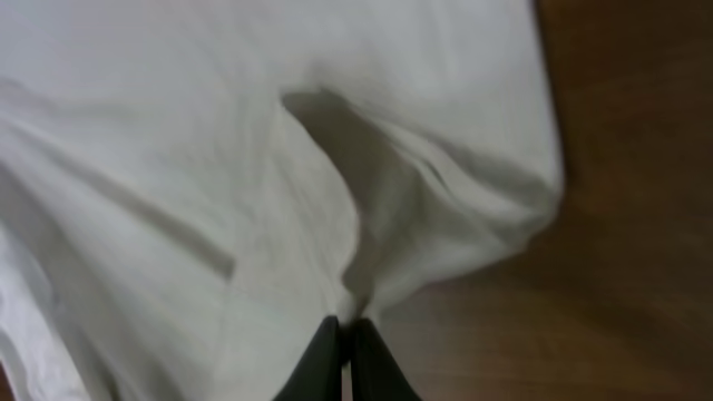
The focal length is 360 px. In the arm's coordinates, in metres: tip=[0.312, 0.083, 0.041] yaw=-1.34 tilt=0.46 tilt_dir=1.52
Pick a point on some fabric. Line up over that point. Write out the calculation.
Fabric: pixel (281, 156)
Spot straight below the gripper: (412, 253)
Offset right in the image ≈ -0.061 m
Offset up in the image ≈ 0.032 m
Image right, in the arm's axes = (cos(yaw), sin(yaw)) = (cos(-1.34), sin(-1.34)) = (0.229, -0.973)
Image up, in the arm's axes = (-sin(yaw), cos(yaw)) = (0.973, 0.229)
Move = offset right × image right + offset up × image up = -0.061 × (0.229, -0.973) + 0.032 × (0.973, 0.229) = (0.017, 0.067) m
New position = tip + move = (0.312, 0.083) + (0.017, 0.067) = (0.329, 0.150) m
Distance to move = √(0.017² + 0.067²) = 0.069 m
Already lined up (within 0.02 m)? 0.069 ≥ 0.02, so no
